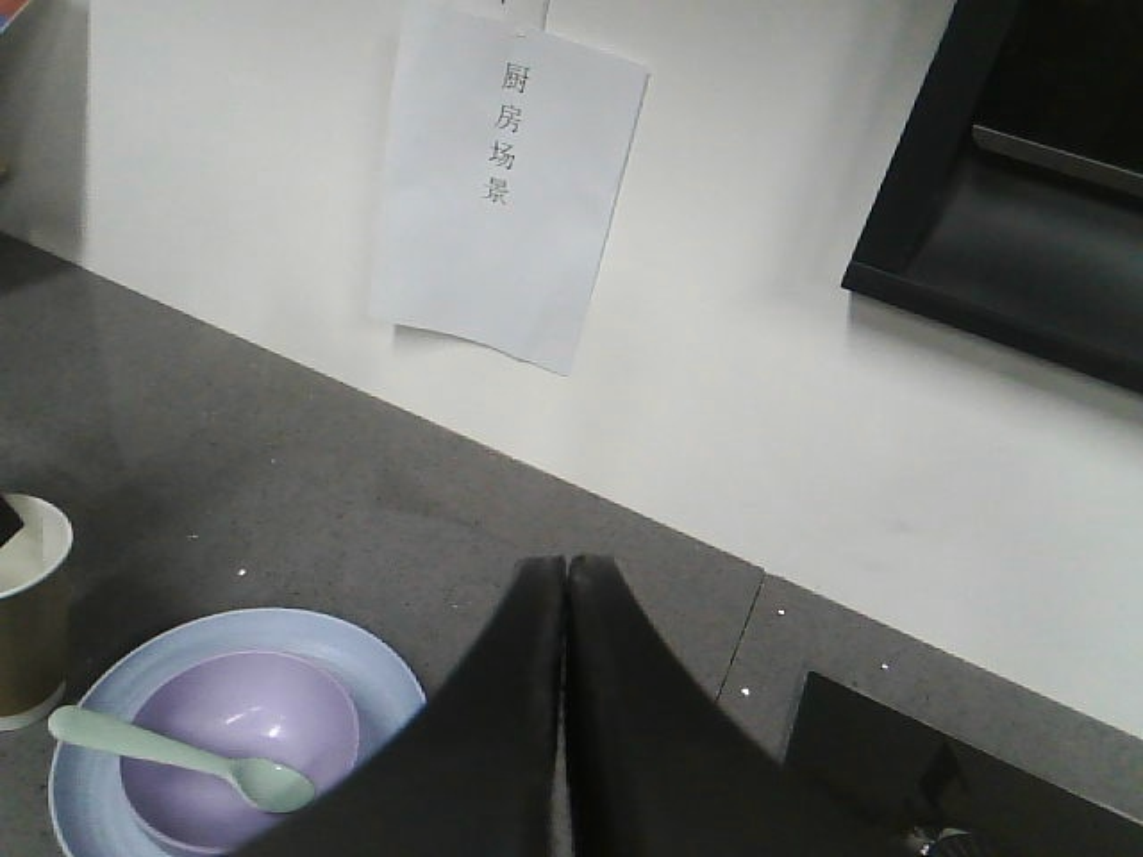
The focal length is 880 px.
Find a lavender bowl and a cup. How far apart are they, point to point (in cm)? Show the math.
Lavender bowl: at (275, 706), depth ≈ 58.1 cm
Cup: at (33, 588), depth ≈ 49.5 cm
Gap across the image ≈ 14.4 cm
Depth gap = 58.1 − 49.5 = 8.6 cm
Total distance = √(gap across the image² + depth gap²) = √(14.4² + 8.6²) = 16.8 cm
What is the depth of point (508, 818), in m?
0.06
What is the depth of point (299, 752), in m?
0.56
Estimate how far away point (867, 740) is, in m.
0.66
